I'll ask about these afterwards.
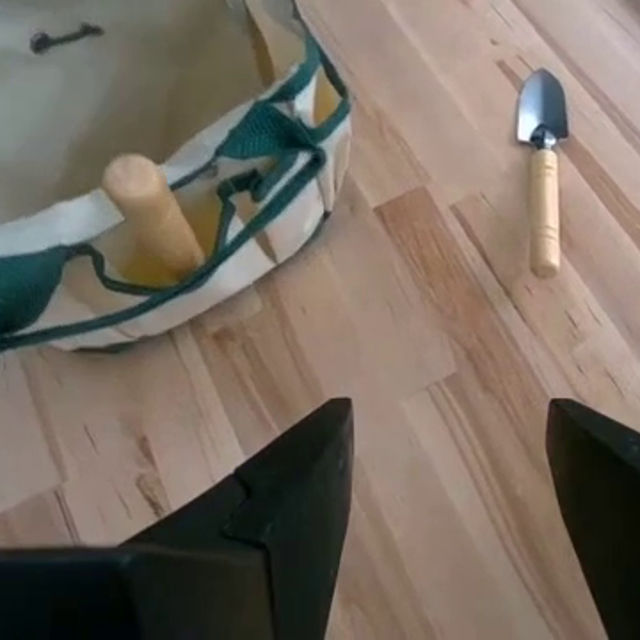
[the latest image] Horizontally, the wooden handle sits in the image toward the left.
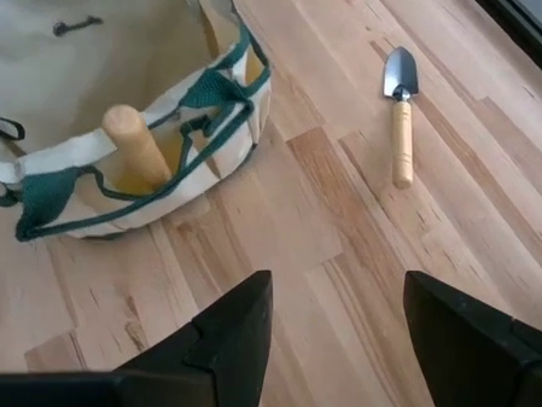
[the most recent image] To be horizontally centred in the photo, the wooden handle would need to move right.
